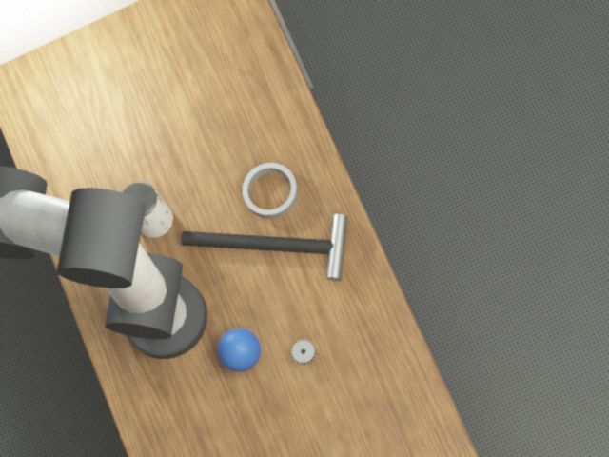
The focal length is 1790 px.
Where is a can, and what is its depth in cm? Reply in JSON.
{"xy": [154, 210], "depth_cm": 298.7}
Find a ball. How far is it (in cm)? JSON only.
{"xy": [239, 349], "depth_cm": 293.4}
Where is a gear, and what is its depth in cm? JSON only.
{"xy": [306, 355], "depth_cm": 297.0}
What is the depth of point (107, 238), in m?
2.52
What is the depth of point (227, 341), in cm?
294.3
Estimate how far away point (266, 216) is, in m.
3.05
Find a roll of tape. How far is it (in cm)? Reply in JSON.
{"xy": [257, 174], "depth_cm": 307.9}
